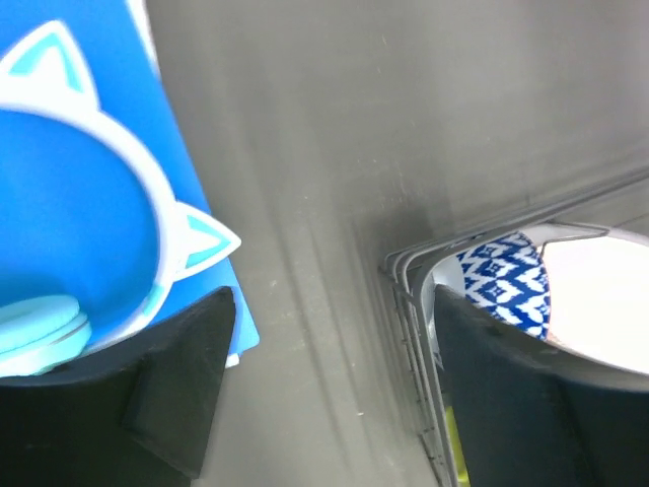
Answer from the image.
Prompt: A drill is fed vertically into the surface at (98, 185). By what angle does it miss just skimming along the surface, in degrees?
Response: Roughly 89°

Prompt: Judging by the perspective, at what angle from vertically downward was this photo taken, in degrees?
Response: Roughly 17°

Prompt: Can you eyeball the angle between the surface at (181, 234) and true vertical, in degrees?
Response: Roughly 67°

